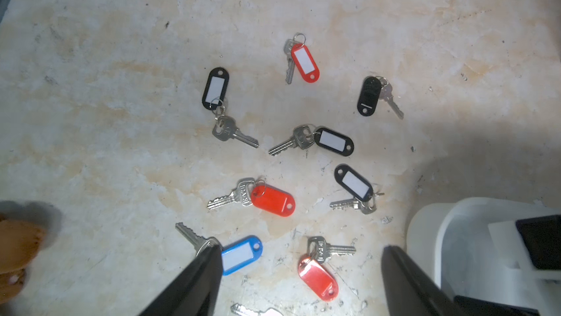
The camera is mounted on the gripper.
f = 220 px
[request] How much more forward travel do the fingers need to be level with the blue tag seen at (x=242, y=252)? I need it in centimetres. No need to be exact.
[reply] Around 8 centimetres.
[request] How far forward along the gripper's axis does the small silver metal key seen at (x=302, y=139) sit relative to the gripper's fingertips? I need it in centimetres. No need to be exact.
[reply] Around 16 centimetres.
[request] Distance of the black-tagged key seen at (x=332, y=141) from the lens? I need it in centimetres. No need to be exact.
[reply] Around 26 centimetres.
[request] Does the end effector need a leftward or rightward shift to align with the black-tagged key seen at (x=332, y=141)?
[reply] Right.
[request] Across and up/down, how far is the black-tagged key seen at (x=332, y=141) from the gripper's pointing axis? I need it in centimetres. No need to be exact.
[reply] Right: 3 centimetres, down: 4 centimetres.
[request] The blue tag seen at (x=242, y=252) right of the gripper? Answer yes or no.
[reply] No.
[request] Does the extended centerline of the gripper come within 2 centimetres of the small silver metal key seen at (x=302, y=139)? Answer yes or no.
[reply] No.
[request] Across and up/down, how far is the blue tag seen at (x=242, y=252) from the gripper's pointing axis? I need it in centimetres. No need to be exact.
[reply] Left: 7 centimetres, down: 11 centimetres.
